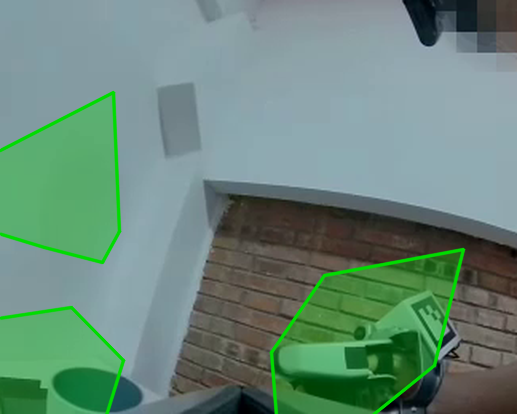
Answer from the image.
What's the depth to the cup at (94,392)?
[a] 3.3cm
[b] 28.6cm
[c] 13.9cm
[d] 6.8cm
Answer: c
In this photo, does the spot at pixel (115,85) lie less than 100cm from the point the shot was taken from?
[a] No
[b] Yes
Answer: b
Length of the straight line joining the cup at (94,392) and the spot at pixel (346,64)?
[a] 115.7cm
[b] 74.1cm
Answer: a
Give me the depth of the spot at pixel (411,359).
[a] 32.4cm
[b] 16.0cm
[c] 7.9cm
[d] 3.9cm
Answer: b
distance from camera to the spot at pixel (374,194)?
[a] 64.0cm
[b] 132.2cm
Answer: a
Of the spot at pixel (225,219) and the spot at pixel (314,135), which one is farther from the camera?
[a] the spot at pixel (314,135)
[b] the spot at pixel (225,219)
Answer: b
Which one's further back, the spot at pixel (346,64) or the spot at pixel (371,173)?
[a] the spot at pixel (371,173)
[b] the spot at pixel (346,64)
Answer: b
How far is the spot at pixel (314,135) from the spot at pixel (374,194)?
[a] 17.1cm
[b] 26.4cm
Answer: b
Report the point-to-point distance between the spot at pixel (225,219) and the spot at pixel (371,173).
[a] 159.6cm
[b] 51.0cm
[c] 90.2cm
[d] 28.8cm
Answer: b
